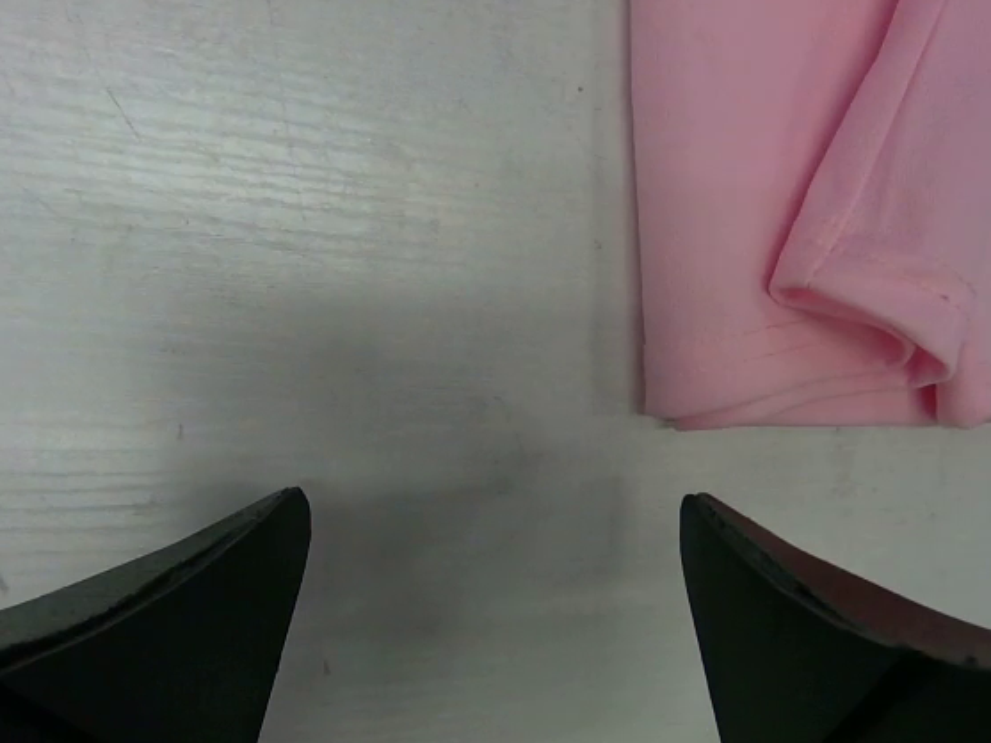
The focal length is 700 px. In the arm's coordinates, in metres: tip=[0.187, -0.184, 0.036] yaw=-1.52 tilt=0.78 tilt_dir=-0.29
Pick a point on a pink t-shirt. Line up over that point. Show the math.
Pink t-shirt: pixel (865, 159)
Going straight down, the gripper lands at: (472, 481)
Offset right in the image ~ 0.093 m
Offset up in the image ~ 0.078 m
Image right, in the arm's axes = (cos(yaw), sin(yaw)) = (cos(-1.52), sin(-1.52)) = (0.051, -0.999)
Image up, in the arm's axes = (-sin(yaw), cos(yaw)) = (0.999, 0.051)
Move = offset right * image right + offset up * image up = 0.093 * (0.051, -0.999) + 0.078 * (0.999, 0.051) = (0.083, -0.089) m
New position = tip + move = (0.187, -0.184) + (0.083, -0.089) = (0.270, -0.273) m
Length of the move = sqrt(0.083**2 + (-0.089)**2) = 0.122 m
Lined up already (within 0.02 m)? 0.122 >= 0.02, so no
